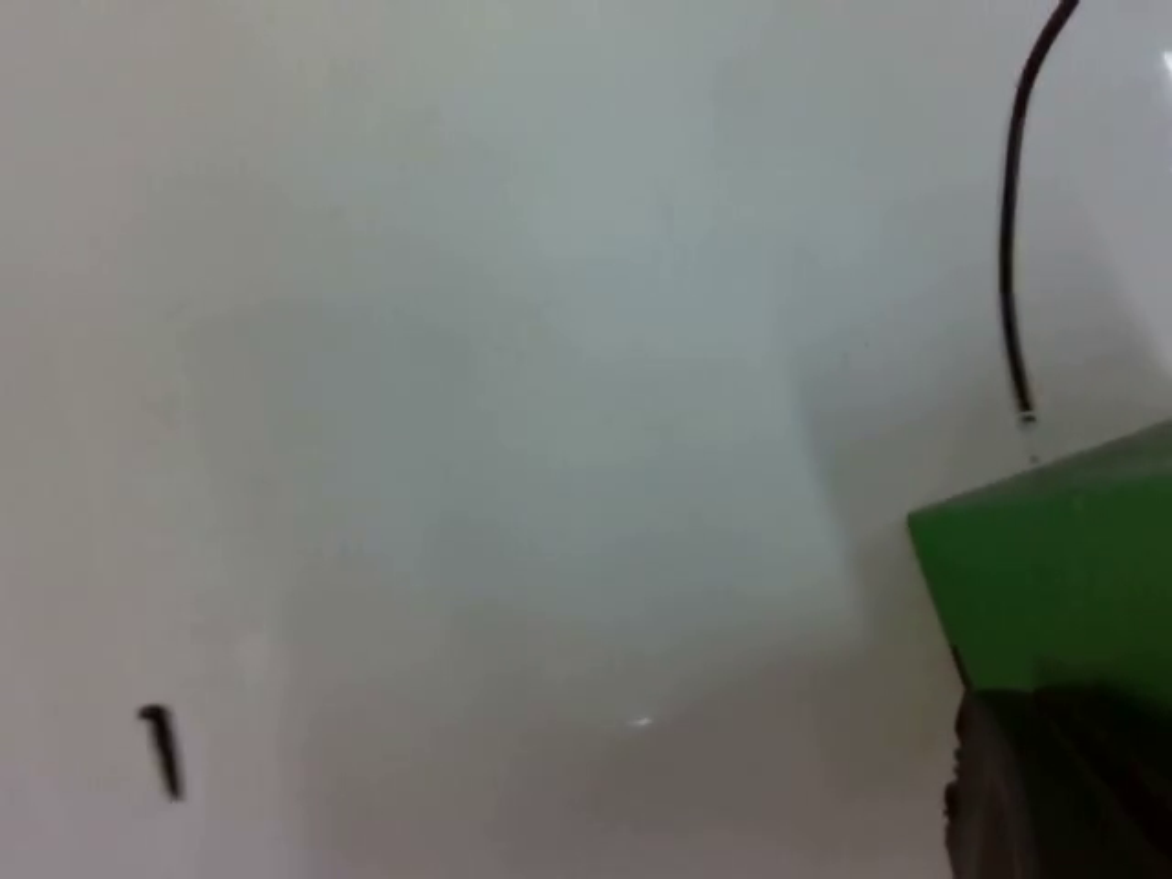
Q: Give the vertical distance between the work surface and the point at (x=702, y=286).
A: 0mm
